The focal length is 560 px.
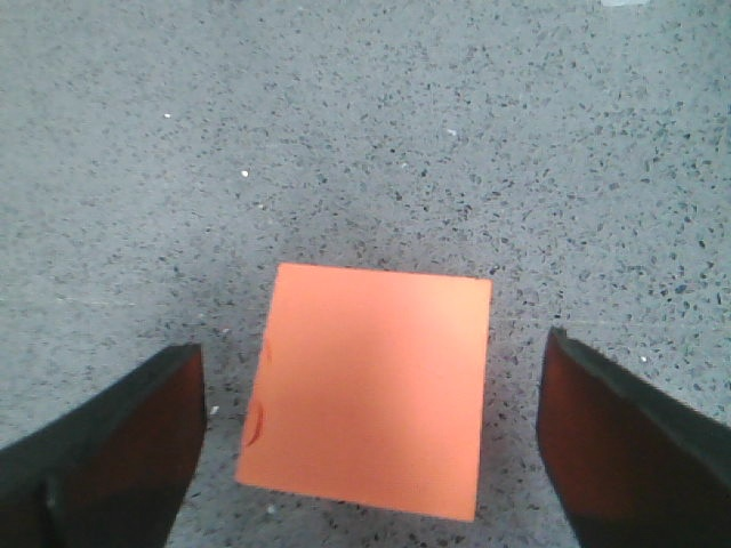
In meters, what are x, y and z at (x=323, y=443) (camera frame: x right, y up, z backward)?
(-0.011, -0.050, -0.144)

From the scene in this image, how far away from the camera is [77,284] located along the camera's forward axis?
245 mm

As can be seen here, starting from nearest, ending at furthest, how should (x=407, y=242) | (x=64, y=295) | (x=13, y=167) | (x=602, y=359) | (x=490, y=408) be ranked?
(x=602, y=359) < (x=490, y=408) < (x=407, y=242) < (x=64, y=295) < (x=13, y=167)

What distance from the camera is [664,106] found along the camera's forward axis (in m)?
0.22

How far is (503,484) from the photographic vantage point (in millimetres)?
187

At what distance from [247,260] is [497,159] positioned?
110mm

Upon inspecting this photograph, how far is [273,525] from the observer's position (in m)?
0.20

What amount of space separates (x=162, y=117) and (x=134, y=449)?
0.21m

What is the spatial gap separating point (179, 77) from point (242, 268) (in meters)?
0.11

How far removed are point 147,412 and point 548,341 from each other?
0.245 feet

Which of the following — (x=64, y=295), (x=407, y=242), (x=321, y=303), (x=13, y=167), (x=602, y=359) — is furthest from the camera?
(x=13, y=167)

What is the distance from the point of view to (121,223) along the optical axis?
0.823 ft

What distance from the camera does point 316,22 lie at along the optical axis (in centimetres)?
26.7

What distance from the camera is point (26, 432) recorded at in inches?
8.91

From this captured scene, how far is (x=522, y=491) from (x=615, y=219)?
102 millimetres

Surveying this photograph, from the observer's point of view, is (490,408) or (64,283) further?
(64,283)

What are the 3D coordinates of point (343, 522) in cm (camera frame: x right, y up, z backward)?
(-0.8, -9.4, -19.3)

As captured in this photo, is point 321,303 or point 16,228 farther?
point 16,228

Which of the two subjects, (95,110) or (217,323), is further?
(95,110)

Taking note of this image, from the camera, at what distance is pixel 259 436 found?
148 millimetres

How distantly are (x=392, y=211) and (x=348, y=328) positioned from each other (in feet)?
0.28

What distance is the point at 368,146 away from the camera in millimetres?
239

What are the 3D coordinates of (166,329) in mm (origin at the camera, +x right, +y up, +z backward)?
(-82, -33, -229)
